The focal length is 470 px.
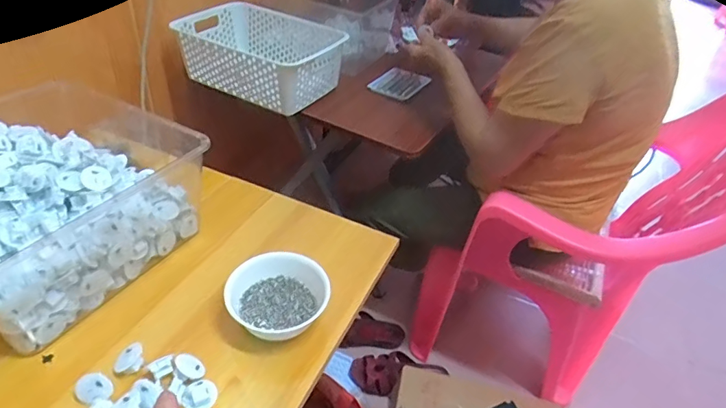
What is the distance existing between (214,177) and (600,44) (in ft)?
1.97

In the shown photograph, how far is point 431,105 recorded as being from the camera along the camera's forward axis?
36.92 inches

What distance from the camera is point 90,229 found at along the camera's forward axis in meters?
0.53

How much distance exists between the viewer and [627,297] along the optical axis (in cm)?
82.1

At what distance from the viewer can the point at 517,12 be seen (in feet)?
4.93

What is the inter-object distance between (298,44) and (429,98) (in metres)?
0.31

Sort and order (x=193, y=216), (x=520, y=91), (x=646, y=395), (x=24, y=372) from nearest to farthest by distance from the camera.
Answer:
(x=24, y=372)
(x=193, y=216)
(x=520, y=91)
(x=646, y=395)

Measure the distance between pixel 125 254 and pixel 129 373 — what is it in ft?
0.44

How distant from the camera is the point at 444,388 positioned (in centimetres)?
79.0

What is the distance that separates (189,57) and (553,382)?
102.7cm

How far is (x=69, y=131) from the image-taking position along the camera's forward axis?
693mm

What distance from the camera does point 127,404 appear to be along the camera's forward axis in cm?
45.3

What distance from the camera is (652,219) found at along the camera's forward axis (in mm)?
973

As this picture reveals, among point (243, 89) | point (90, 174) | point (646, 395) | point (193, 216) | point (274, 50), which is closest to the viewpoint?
point (90, 174)

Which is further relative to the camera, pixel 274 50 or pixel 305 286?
pixel 274 50

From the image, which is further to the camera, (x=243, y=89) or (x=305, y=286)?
(x=243, y=89)

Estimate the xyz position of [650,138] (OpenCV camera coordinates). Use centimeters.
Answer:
(49.8, -11.3, 80.7)

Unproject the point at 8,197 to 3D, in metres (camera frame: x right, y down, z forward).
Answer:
(-0.414, -0.008, 0.550)

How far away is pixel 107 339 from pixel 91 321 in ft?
0.09

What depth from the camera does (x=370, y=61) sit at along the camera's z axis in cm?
114.8

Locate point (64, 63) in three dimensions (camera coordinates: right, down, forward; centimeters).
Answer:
(-52.3, -24.7, 82.0)

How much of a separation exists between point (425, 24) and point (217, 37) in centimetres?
44.8
